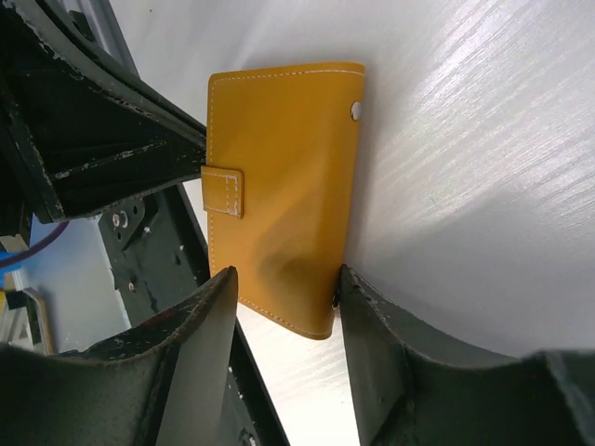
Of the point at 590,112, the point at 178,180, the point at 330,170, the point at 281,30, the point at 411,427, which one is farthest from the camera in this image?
the point at 178,180

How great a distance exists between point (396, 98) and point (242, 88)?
0.064 meters

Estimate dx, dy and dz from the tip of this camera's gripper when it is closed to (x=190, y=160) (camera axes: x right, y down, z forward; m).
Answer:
(-0.048, -0.052, 0.027)

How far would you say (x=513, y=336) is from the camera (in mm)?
109

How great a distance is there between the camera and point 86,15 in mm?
293

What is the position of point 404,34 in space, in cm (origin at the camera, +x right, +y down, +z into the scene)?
(3.6, -6.4, 12.0)

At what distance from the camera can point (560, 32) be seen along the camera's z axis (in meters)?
0.092

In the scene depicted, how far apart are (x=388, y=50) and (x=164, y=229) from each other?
183 mm

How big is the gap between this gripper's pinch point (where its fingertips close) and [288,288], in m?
0.006

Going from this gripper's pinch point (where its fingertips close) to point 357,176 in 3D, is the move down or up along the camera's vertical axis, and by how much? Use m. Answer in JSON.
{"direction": "up", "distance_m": 0.039}

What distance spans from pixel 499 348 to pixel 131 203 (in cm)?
24.3

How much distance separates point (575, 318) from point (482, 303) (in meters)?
0.024

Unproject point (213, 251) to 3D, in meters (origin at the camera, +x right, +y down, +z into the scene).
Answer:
(-0.042, 0.013, 0.181)

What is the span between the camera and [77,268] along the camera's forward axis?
0.394 metres

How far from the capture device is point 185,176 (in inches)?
7.12

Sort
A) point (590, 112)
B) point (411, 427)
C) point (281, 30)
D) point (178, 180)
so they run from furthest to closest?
point (178, 180) > point (281, 30) > point (590, 112) > point (411, 427)

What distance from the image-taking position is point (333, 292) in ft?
0.479

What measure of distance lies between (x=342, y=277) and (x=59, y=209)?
119mm

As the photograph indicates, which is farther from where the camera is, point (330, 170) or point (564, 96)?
point (330, 170)

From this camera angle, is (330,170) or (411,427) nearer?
(411,427)

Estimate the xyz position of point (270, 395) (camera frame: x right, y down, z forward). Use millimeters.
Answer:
(-15, 92, 196)

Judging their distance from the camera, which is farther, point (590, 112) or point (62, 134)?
point (62, 134)

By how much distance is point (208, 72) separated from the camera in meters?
0.197

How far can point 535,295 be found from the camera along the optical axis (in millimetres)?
104

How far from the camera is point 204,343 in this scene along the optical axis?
3.56 inches

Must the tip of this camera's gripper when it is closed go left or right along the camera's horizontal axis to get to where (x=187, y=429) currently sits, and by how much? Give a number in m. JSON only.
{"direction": "left", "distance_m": 0.020}

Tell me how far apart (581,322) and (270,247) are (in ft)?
0.348
